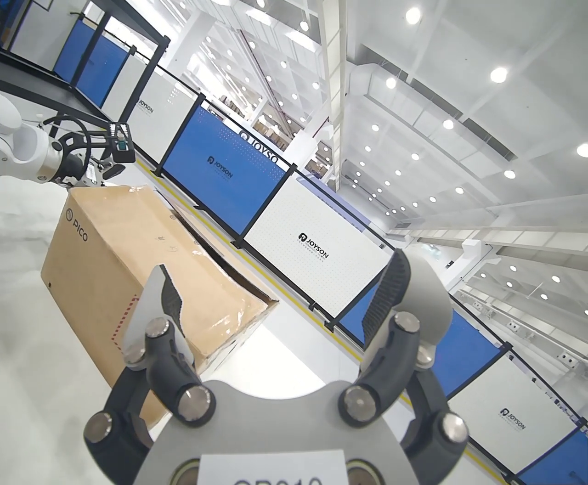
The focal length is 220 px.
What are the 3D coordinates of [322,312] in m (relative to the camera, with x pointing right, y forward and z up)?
(0.393, 2.545, -0.783)

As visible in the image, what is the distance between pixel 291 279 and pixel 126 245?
93.61 inches

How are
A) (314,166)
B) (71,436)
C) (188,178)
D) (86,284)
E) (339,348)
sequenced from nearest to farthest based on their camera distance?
(71,436) → (86,284) → (339,348) → (188,178) → (314,166)

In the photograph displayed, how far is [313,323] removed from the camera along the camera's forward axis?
2240mm

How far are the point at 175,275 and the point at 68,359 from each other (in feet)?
0.611

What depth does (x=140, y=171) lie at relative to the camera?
2.411 m

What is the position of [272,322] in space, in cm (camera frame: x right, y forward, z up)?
(-11.9, 178.4, -62.3)

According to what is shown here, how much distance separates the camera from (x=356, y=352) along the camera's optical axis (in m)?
2.322

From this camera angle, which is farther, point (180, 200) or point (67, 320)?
point (180, 200)

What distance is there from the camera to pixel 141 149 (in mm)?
2814

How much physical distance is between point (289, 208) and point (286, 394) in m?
2.185

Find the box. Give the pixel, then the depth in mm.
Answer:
[115,244], 274 mm

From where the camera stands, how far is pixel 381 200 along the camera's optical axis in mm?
8251

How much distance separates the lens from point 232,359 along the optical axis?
1.549 feet

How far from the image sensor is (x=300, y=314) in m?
2.218

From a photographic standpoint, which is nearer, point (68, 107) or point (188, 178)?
point (68, 107)

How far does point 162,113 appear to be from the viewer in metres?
2.688

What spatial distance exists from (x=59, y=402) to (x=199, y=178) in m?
2.844
